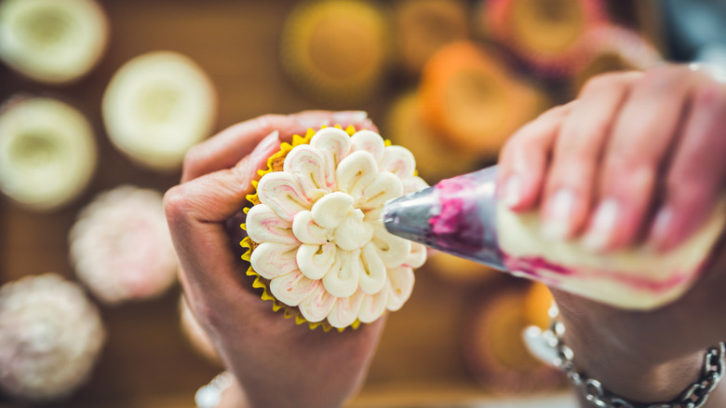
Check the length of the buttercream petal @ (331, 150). ~21 mm
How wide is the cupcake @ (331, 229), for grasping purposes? ~70 mm
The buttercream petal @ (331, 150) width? ~13 mm
